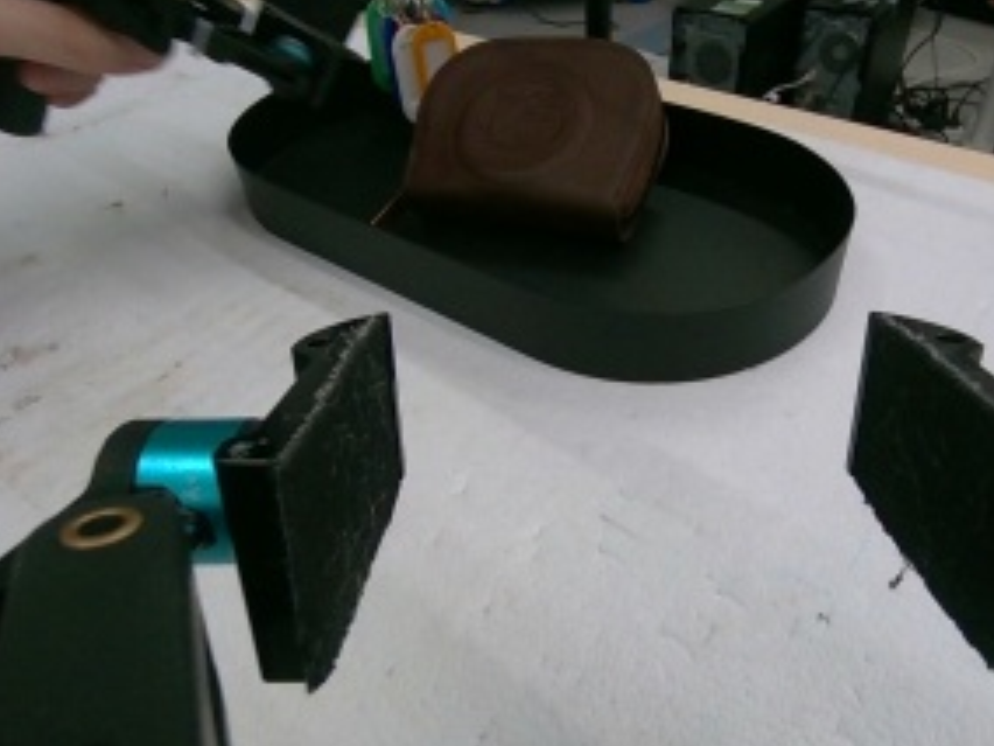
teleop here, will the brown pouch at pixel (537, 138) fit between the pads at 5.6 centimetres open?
no

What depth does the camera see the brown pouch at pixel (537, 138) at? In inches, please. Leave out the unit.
12.4

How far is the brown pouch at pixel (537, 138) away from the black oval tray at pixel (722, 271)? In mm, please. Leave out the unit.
94

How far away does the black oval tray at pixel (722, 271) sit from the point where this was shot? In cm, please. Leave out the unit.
30.7

